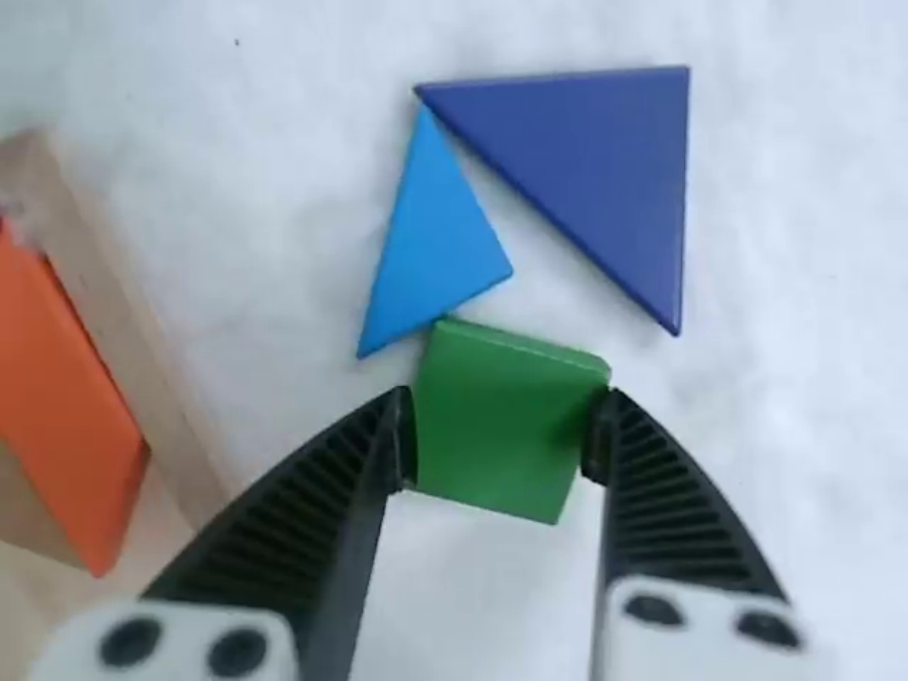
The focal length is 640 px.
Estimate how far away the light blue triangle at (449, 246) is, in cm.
11.8
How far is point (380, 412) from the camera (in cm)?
11.9
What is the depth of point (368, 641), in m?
0.147
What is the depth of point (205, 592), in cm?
8.2
